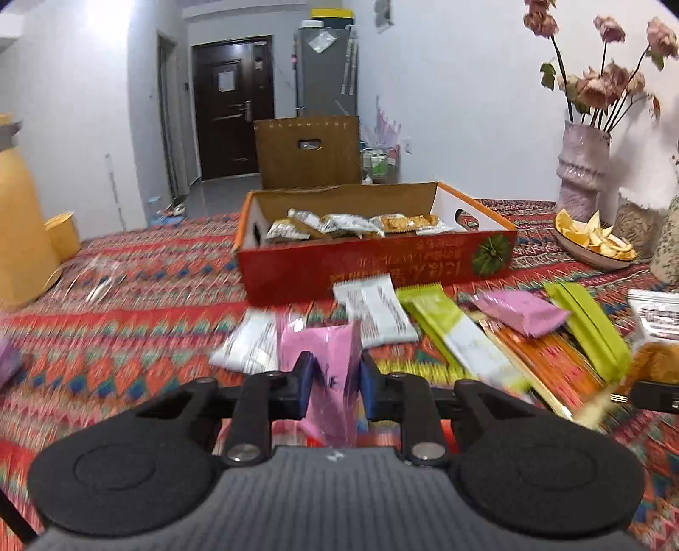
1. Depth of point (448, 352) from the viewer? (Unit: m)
0.25 m
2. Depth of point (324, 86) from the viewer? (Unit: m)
2.55 m
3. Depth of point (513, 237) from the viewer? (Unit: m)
0.35 m
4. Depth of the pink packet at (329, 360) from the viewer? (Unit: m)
0.13 m
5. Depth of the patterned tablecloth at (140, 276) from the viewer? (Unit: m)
0.39 m
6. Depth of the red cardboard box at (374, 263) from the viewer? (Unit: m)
0.33 m
